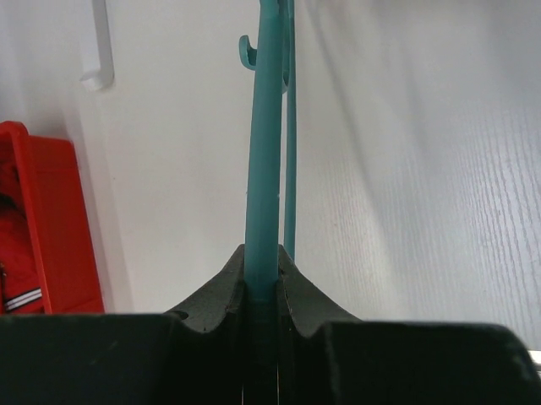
Is the spot at (124,97) in excess of 72 cm from the lens?
no
Relative to the camera, is the spot at (435,249) farther off than the spot at (286,317)?
yes
Give me the depth of the spot at (329,240). Tell me briefly.
The spot at (329,240) lies at roughly 31.1 cm from the camera.
What's the camera depth reading for the spot at (385,78)? Tell me briefly.
Measured from the camera, the spot at (385,78) is 27.6 cm away.
Looking at this photo, what's the depth of the spot at (417,256)? Tell me briefly.
The z-distance from the camera to the spot at (417,256) is 28.1 cm.
The spot at (354,211) to the spot at (417,256), how far? Tell me briefly.
Between the spot at (354,211) and the spot at (417,256), the distance is 6.5 cm.
Compute the depth of the spot at (354,211) in camera coordinates. Tell me briefly.
From the lens, the spot at (354,211) is about 29.9 cm away.
